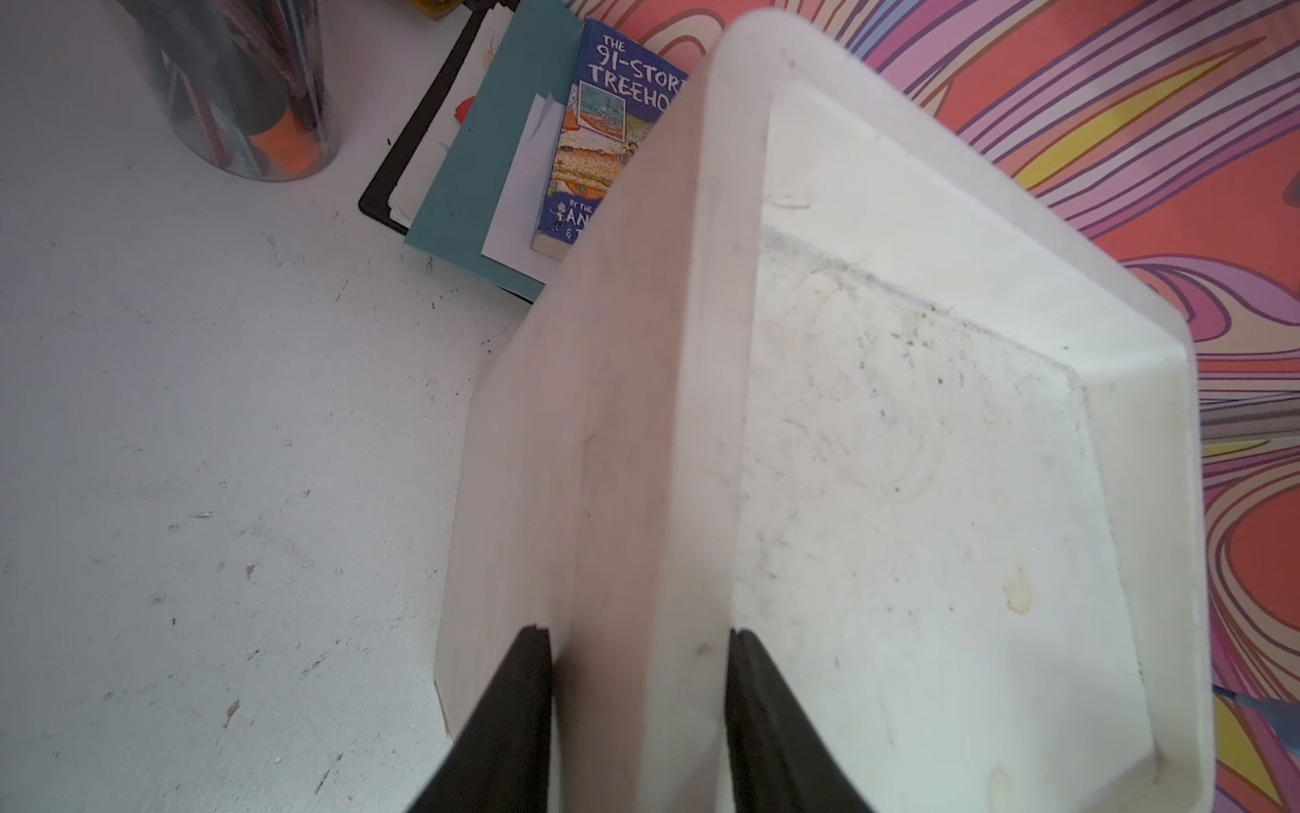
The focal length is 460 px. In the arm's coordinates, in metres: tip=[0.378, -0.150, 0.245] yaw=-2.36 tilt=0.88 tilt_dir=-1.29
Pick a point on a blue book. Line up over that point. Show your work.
Blue book: pixel (625, 89)
Where the gripper would land: (652, 656)
Gap right in the picture ~ 0.076 m (measured in the arm's xy plane; from this camera angle, the point appears left of the landing spot)
Gap up in the picture ~ 0.347 m
Picture right, in the arm's axes = (cos(yaw), sin(yaw)) = (cos(-2.36), sin(-2.36)) = (-0.710, -0.704)
Picture up, in the arm's axes = (-sin(yaw), cos(yaw)) = (0.704, -0.710)
Move = gap right * picture right + gap up * picture up = 0.076 * (-0.710, -0.704) + 0.347 * (0.704, -0.710) = (0.190, -0.300) m
Goal = tip + move = (0.378, -0.150) + (0.190, -0.300) = (0.568, -0.450) m
Distance to move = sqrt(0.190**2 + (-0.300)**2) = 0.355 m
Lined up already (within 0.02 m)? 0.355 >= 0.02, so no
